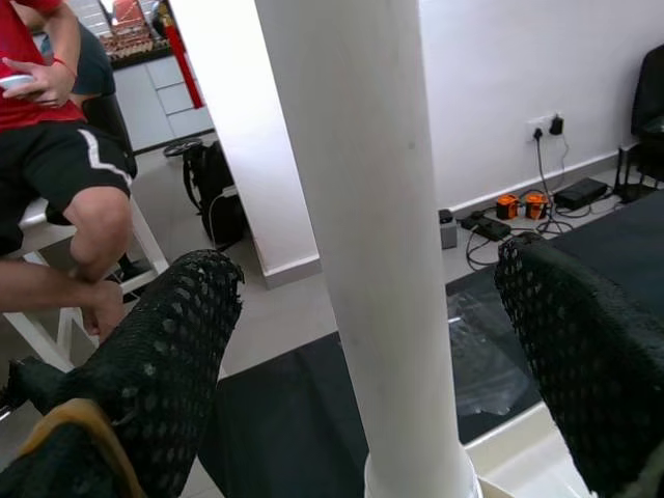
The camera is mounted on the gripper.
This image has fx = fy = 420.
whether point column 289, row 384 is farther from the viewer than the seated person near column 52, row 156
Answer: No
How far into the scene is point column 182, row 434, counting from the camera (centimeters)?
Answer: Approximately 6.7cm
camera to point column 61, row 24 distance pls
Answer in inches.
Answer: Approximately 39.2in
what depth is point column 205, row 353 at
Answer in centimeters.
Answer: Approximately 7.8cm
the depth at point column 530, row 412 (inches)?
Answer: Approximately 9.8in
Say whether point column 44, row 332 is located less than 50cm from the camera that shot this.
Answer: No
